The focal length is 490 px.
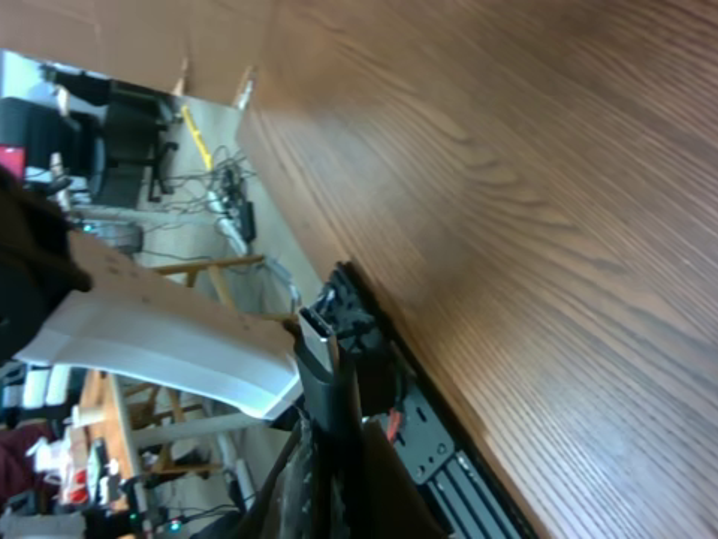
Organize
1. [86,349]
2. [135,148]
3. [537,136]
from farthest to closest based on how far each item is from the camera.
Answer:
[135,148] → [537,136] → [86,349]

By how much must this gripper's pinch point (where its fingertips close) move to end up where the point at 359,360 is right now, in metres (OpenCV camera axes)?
(0.002, 0.052, 0.369)

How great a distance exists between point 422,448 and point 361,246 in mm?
232

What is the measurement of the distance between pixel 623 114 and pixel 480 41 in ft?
0.518

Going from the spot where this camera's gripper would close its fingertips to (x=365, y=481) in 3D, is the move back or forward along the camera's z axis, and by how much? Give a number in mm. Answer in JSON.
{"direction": "back", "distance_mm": 26}

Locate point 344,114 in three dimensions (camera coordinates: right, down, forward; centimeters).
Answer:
(-1.7, -19.1, 59.9)

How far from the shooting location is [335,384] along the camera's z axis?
0.083 m

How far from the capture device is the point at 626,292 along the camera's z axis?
1.122 feet

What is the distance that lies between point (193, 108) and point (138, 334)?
11.210 ft

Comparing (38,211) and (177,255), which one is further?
(177,255)

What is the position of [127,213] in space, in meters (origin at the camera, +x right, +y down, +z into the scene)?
(-1.607, -0.391, 3.345)

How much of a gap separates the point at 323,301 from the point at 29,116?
3.289 metres

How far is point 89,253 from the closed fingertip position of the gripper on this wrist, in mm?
221

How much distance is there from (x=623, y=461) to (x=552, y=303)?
12.1 cm

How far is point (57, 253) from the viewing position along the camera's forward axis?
0.235 m

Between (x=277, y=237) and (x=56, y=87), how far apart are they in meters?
2.001

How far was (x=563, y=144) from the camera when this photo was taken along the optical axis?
0.379 m

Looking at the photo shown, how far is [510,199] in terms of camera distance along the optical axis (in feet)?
1.364

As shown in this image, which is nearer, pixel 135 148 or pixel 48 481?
pixel 48 481

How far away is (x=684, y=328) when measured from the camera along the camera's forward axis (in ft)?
1.028

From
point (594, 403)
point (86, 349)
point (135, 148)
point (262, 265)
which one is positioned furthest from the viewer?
point (135, 148)

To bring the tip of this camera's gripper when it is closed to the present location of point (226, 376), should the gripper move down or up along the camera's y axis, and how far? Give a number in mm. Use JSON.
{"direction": "down", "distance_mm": 41}

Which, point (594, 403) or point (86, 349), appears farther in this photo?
point (594, 403)

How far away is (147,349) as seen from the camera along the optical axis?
0.951 feet

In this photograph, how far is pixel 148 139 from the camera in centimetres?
360.2

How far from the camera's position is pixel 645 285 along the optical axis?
1.089ft

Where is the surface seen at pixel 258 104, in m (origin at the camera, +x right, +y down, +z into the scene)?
(-0.163, -0.267, 0.779)
